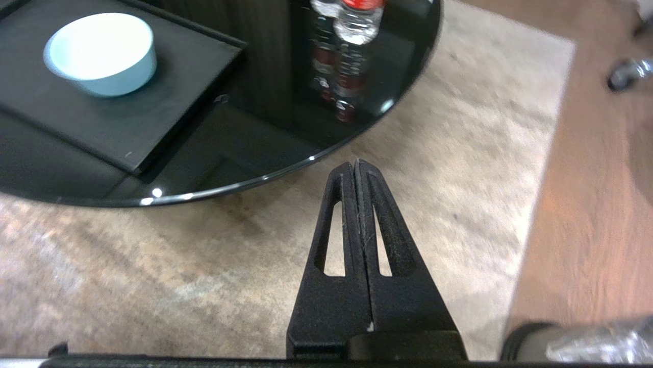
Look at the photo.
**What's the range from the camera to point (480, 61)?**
about 115.4 centimetres

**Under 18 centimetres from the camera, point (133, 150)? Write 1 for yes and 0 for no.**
0

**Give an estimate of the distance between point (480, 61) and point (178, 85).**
about 107.7 centimetres

